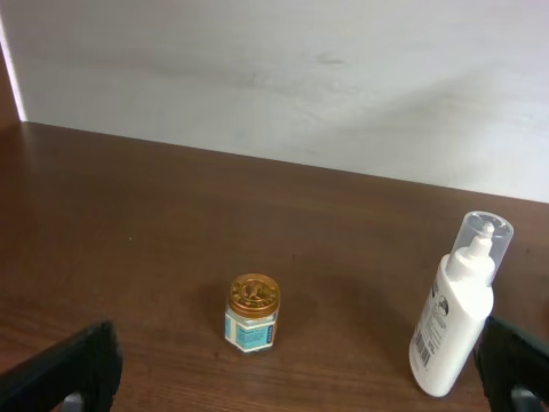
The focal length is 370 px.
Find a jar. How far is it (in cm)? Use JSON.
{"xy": [254, 295], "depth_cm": 27.6}
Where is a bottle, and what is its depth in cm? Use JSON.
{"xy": [458, 308], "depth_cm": 23.1}
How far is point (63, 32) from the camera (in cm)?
59.5
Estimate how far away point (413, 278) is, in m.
0.40
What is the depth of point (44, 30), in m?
0.60
